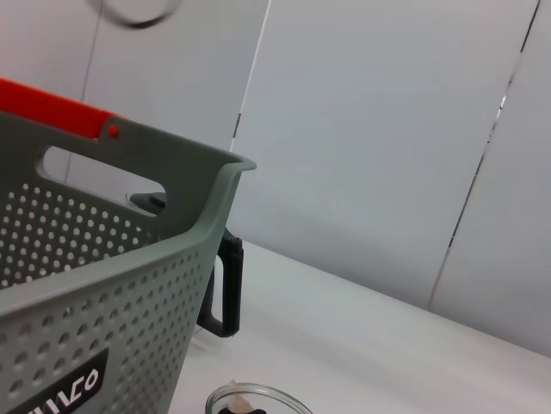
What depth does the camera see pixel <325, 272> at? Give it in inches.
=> Approximately 32.5 in
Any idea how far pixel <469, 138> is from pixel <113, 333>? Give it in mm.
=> Approximately 671 mm
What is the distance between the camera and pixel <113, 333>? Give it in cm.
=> Approximately 22.2 cm
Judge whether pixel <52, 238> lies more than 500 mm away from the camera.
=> No
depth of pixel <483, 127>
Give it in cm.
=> Approximately 76.2 cm
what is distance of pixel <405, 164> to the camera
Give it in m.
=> Approximately 0.798 m
